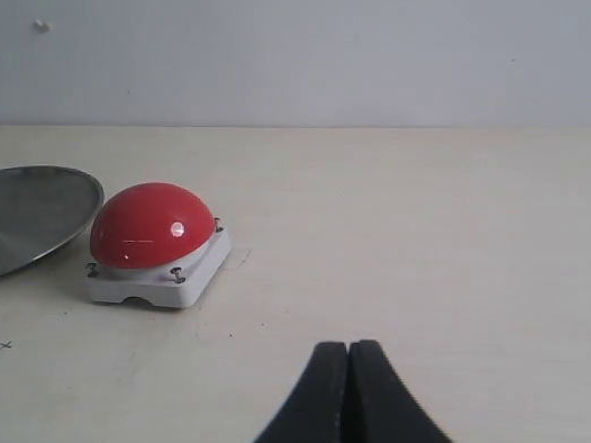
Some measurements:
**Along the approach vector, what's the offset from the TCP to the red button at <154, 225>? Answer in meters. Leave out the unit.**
0.274

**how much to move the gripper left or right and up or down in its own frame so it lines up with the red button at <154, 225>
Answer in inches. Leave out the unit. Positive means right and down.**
(-5.2, 2.5)

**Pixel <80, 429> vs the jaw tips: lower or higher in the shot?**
lower

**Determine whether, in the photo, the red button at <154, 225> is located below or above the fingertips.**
above

